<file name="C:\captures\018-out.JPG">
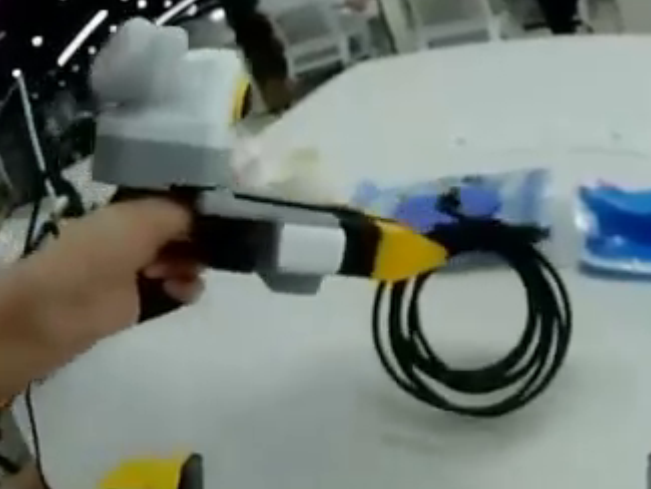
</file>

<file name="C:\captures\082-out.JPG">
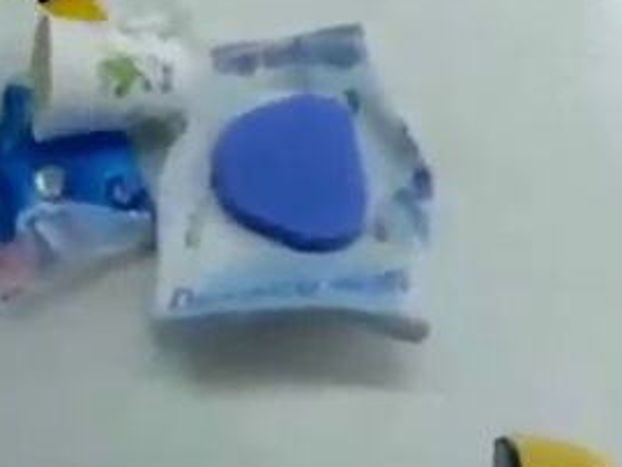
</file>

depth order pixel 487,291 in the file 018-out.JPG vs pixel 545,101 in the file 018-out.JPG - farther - Pixel 545,101 in the file 018-out.JPG
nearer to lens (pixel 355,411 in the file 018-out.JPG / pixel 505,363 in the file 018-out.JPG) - Pixel 505,363 in the file 018-out.JPG
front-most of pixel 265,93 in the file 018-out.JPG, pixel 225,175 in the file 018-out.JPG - Pixel 225,175 in the file 018-out.JPG
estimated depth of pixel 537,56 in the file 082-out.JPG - 34 centimetres
